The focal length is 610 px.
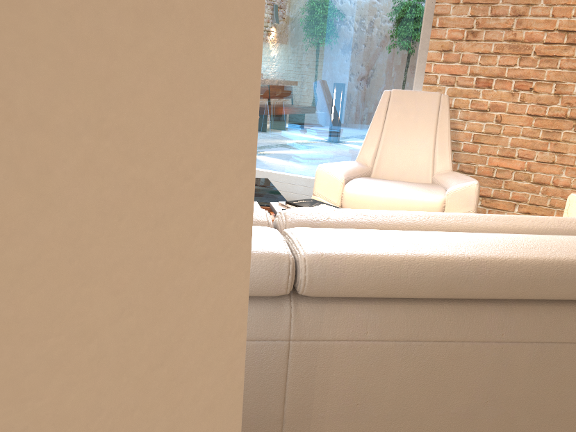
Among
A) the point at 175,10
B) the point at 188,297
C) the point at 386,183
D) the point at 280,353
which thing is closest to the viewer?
the point at 175,10

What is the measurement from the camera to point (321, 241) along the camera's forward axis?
47.4 inches

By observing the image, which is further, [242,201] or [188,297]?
[242,201]

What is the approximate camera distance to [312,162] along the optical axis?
17.6ft

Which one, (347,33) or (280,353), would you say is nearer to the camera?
(280,353)

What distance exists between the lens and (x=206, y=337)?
0.66 m

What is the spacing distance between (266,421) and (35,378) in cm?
81

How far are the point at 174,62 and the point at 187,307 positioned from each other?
234mm

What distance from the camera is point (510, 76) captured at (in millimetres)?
4426

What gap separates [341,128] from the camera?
5.20m

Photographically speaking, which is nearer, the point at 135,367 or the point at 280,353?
the point at 135,367

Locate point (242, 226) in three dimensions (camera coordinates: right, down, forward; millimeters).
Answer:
(-51, 13, 690)

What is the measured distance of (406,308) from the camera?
1.22 m

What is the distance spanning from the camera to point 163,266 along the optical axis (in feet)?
1.90

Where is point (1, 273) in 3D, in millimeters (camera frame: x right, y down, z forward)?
(-202, 40, 422)

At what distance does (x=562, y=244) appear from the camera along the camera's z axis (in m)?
1.33

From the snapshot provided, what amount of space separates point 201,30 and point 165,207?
159 millimetres

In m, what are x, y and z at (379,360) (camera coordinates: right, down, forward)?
(0.19, 0.29, 1.21)

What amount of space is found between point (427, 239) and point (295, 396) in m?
0.42

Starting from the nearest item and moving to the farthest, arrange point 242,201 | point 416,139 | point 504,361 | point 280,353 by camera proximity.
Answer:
point 242,201 < point 280,353 < point 504,361 < point 416,139

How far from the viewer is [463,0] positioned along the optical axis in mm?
4523

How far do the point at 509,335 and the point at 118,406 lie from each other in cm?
95

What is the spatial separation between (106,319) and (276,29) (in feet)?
16.8
